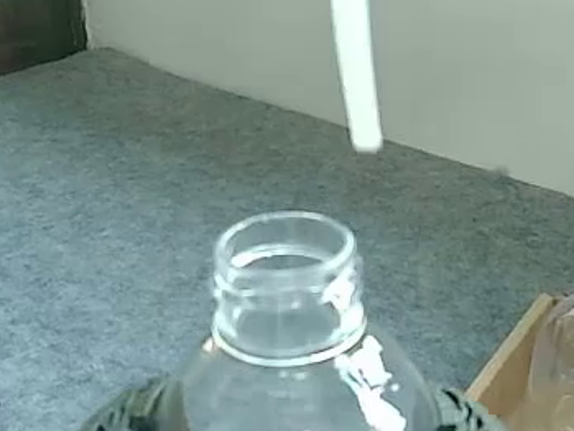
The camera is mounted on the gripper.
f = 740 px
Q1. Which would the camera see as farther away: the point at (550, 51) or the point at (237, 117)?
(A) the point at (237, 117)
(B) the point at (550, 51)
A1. (A)

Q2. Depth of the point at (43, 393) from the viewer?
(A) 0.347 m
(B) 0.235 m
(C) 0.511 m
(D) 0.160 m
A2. (A)

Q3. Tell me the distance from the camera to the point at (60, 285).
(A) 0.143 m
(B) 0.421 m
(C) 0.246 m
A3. (B)

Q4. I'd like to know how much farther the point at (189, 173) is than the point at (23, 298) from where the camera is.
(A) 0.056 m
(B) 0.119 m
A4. (B)

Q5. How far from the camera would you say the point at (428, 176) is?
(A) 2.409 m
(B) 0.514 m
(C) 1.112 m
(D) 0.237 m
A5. (B)

